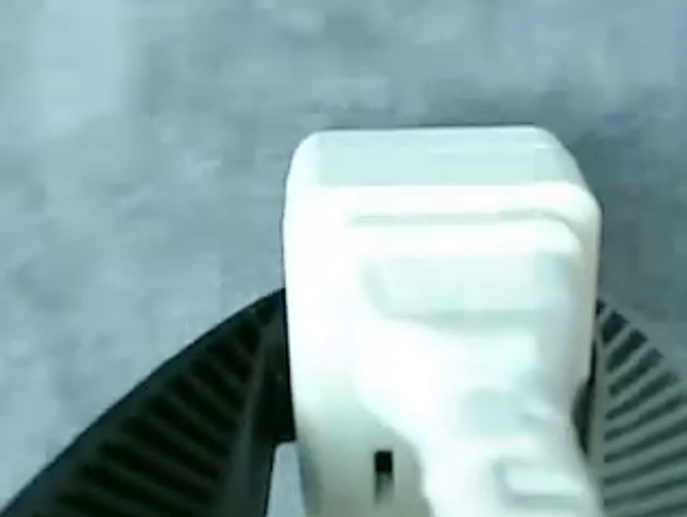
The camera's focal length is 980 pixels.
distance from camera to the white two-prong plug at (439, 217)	9.7 centimetres
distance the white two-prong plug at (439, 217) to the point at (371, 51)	2.6 centimetres
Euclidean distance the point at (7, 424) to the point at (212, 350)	4.7 centimetres
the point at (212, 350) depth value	11.5 centimetres
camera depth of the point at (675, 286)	13.7 centimetres
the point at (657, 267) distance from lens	13.4 centimetres
